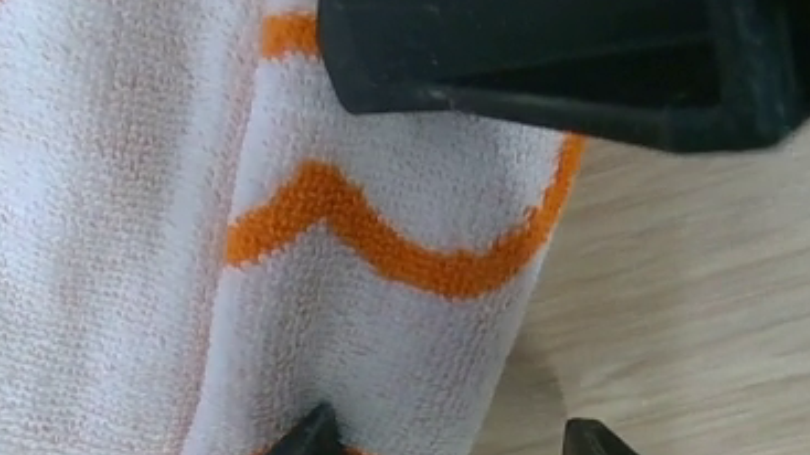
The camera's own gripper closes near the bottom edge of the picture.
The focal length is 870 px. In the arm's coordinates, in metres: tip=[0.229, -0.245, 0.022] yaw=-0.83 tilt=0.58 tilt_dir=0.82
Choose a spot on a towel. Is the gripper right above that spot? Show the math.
Towel: at (89, 235)
Where the gripper would land: (457, 440)
Error right in the picture ≈ -0.062 m
Error up in the picture ≈ 0.035 m
Picture right, in the arm's axes = (cos(yaw), sin(yaw)) = (cos(-0.83), sin(-0.83)) = (0.675, -0.738)
Picture up, in the arm's axes = (-sin(yaw), cos(yaw)) = (0.738, 0.675)
Move = error right × picture right + error up × picture up = -0.062 × (0.675, -0.738) + 0.035 × (0.738, 0.675) = (-0.016, 0.069) m
Goal = tip + move = (0.229, -0.245) + (-0.016, 0.069) = (0.213, -0.176) m
Length of the move = √((-0.016)² + 0.069²) = 0.071 m
Lined up (within 0.02 m)? 0.071 ≥ 0.02, so no
